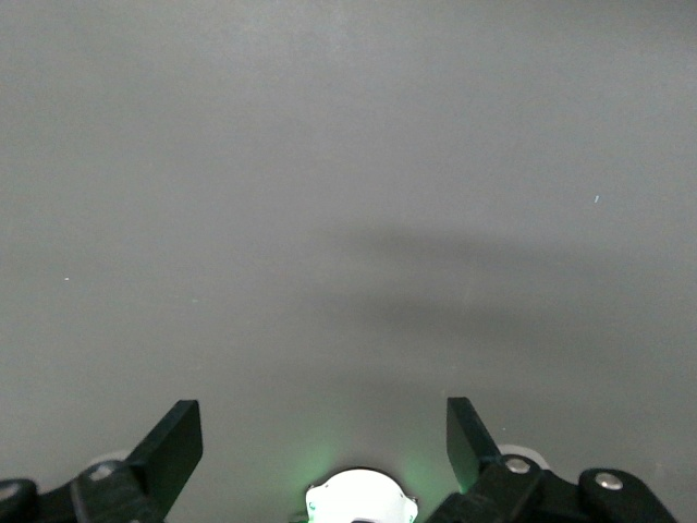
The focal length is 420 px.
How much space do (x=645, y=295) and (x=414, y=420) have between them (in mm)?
370

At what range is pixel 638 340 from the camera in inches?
23.18

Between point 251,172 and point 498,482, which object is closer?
point 498,482

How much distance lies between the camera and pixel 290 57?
1.608 ft

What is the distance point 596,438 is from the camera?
0.65 m

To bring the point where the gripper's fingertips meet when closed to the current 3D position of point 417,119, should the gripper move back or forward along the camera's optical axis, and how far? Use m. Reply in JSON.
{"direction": "forward", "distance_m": 0.341}

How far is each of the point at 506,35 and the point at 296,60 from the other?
9.46 inches

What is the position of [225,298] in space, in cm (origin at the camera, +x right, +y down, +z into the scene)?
(-17.9, 4.5, 60.0)

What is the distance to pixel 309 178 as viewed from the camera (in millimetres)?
536

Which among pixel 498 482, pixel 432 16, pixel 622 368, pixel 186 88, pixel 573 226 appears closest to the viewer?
pixel 498 482

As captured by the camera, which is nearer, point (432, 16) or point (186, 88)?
point (432, 16)

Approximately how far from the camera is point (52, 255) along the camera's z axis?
0.59 meters

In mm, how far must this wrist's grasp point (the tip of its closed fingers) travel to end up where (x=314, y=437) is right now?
555

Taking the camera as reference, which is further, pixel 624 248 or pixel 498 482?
pixel 624 248

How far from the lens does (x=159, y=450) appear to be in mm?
119

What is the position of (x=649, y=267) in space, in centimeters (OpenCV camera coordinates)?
(39.3, 0.2, 55.3)

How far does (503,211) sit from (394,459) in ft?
1.40

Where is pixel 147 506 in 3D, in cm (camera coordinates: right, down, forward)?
(-4.3, 5.0, 8.8)

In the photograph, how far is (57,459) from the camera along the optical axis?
71.8 centimetres

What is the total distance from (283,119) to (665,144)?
460 millimetres

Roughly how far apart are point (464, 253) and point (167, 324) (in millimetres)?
437

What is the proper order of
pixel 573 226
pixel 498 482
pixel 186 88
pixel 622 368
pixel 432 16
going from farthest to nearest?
pixel 622 368
pixel 573 226
pixel 186 88
pixel 432 16
pixel 498 482

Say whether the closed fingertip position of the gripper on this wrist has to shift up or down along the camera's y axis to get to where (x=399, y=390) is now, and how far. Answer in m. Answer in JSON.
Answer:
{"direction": "down", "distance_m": 0.125}

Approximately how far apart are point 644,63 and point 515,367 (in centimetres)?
41.2

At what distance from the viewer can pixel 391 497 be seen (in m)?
0.68

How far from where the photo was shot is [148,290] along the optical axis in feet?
1.98

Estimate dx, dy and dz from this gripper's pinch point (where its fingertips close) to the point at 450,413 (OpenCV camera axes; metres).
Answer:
(0.044, -0.011, -0.019)
